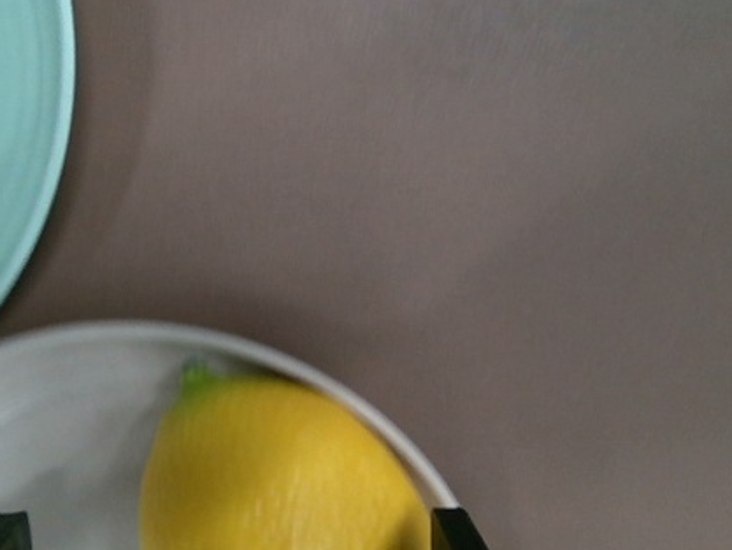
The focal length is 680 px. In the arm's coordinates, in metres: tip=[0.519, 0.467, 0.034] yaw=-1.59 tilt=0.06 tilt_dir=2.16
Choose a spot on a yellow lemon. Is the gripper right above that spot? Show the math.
Yellow lemon: at (283, 535)
Going straight down, the gripper lands at: (233, 520)
Offset right in the picture ≈ 0.013 m
Offset up in the picture ≈ 0.009 m, ignoring height (the point only appears below the landing spot because of the viewpoint)
Picture right, in the arm's axes = (cos(yaw), sin(yaw)) = (cos(-1.59), sin(-1.59)) = (-0.019, -1.000)
Picture up, in the arm's axes = (-sin(yaw), cos(yaw)) = (1.000, -0.019)
Move = offset right × picture right + offset up × picture up = 0.013 × (-0.019, -1.000) + 0.009 × (1.000, -0.019) = (0.009, -0.013) m
New position = tip + move = (0.519, 0.467) + (0.009, -0.013) = (0.528, 0.454) m
Length of the move = √(0.009² + (-0.013)²) = 0.016 m
Lined up (within 0.02 m)? 0.016 < 0.02, so yes
